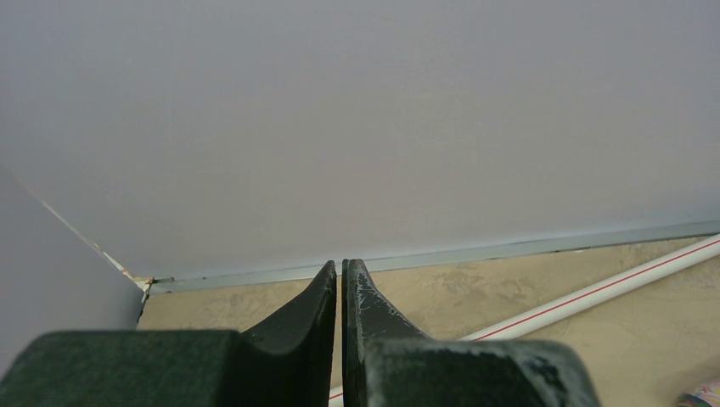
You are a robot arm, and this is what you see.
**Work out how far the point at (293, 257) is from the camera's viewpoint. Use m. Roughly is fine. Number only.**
0.58

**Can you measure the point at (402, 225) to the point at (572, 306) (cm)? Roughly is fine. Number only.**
25

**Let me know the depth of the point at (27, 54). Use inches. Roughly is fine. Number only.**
13

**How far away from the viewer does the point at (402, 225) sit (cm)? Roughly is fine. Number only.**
54

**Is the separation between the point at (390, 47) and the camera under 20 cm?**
no

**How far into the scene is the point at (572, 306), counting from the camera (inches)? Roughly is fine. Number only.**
19

